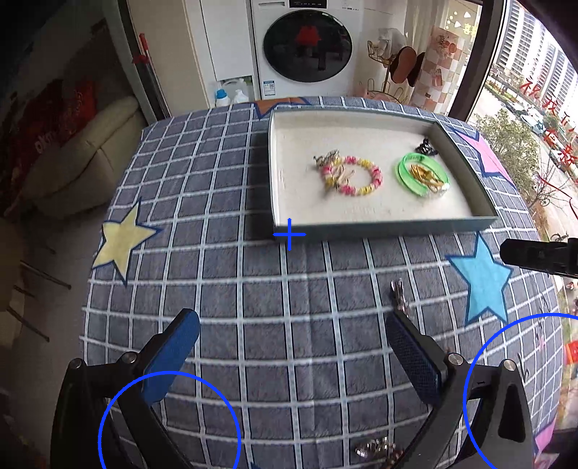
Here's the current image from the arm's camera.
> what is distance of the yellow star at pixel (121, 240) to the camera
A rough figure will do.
About 235 millimeters.
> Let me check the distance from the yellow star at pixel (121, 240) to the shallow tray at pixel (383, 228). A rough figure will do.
About 319 millimeters.
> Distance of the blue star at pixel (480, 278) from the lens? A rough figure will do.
About 197 millimeters.
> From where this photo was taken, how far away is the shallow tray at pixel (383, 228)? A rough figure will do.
About 204 millimeters.
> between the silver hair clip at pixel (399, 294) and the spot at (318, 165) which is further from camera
The spot at (318, 165).
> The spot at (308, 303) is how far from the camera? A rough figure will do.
About 197 millimeters.
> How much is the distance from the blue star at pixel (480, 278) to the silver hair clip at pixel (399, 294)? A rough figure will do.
About 128 millimeters.
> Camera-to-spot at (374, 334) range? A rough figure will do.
About 181 millimeters.
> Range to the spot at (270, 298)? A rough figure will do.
About 200 millimeters.
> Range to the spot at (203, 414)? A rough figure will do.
About 148 millimeters.
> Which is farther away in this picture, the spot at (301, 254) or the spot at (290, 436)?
The spot at (301, 254).
